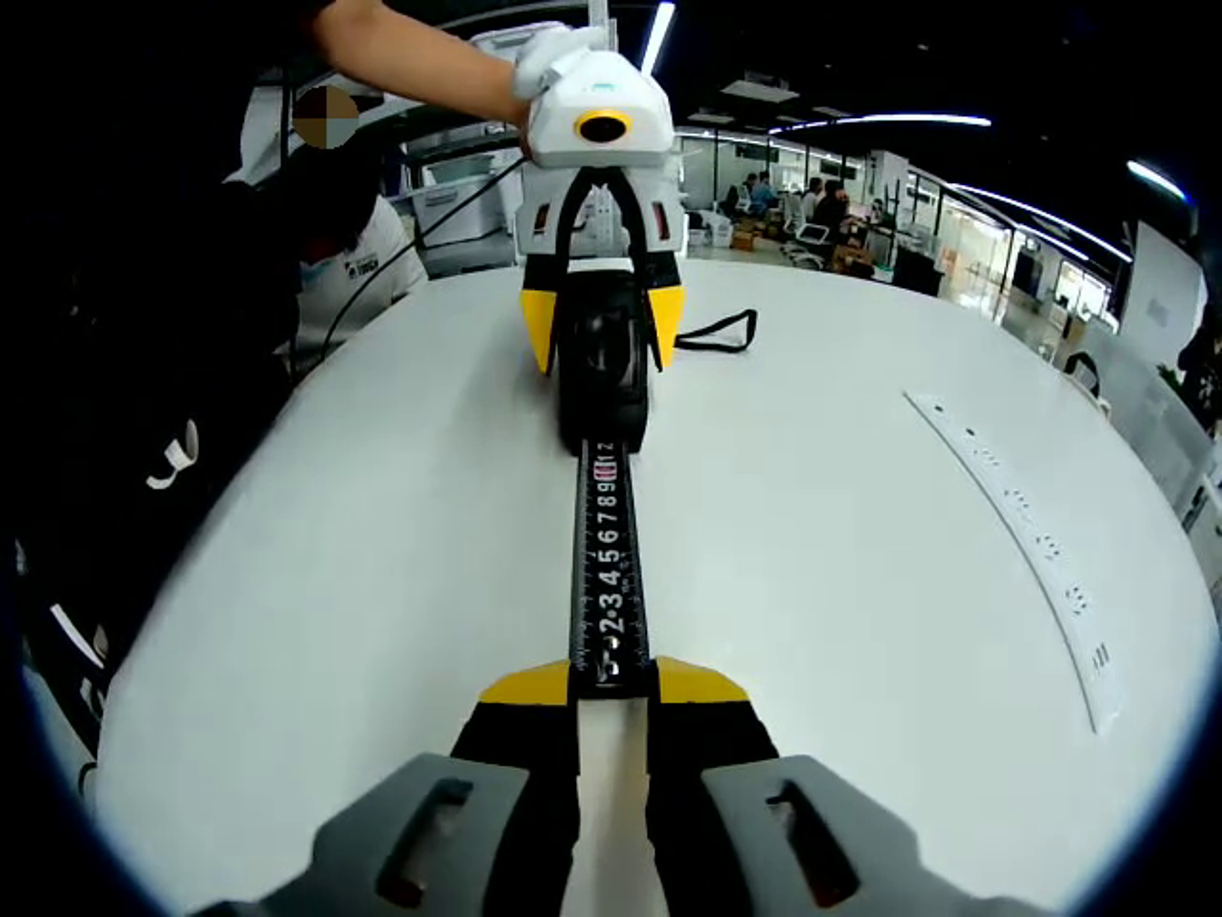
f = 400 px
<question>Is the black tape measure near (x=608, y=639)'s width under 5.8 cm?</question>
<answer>Yes</answer>
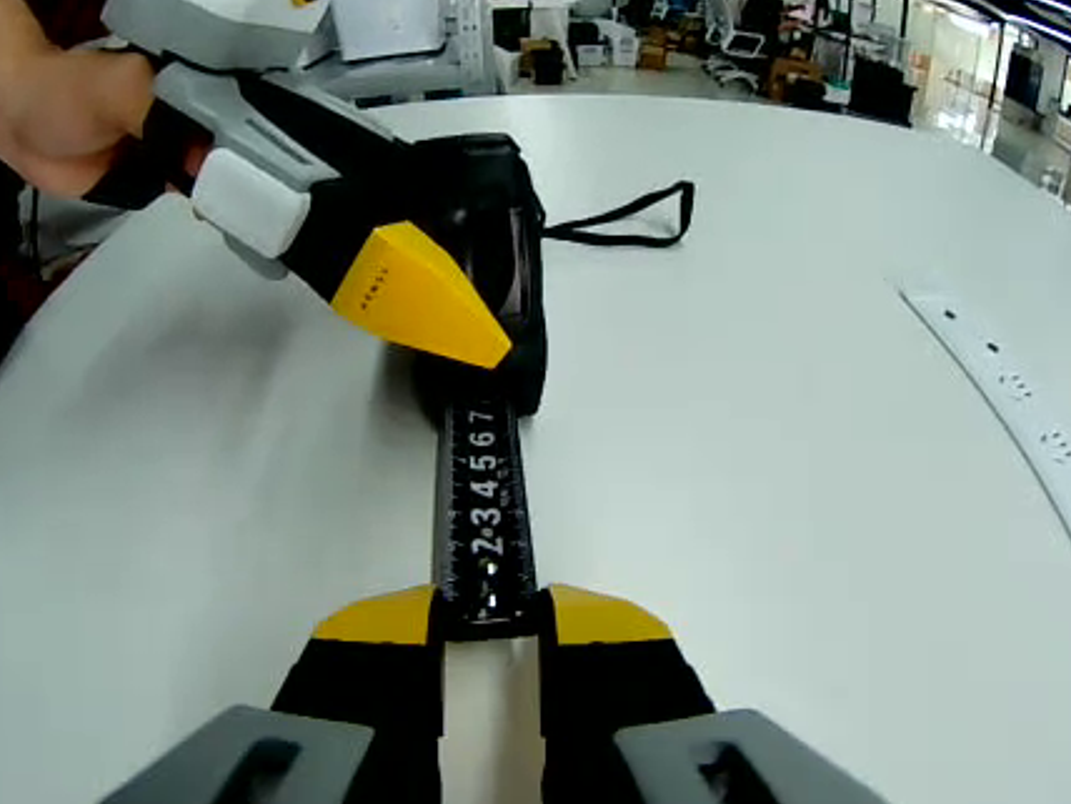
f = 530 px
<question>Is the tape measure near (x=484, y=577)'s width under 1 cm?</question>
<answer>No</answer>
